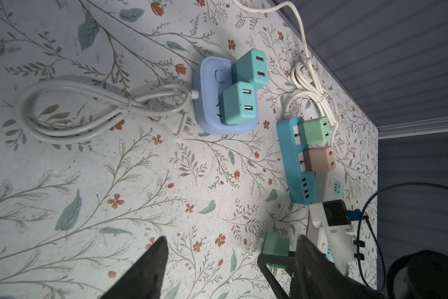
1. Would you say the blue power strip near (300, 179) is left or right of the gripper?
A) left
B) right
B
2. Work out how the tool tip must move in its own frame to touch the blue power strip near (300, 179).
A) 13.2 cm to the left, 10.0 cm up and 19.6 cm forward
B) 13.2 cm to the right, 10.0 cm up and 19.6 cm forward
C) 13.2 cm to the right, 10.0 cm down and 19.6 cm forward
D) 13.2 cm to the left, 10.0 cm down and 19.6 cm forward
C
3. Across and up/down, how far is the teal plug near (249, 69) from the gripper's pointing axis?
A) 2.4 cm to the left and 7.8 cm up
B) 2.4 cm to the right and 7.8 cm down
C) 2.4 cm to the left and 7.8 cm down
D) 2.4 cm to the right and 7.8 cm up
D
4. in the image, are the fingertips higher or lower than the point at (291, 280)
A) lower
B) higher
B
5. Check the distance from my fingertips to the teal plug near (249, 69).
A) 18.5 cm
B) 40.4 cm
A
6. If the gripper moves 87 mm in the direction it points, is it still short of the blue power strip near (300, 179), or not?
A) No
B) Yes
B
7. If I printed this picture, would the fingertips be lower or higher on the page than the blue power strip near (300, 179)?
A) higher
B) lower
B
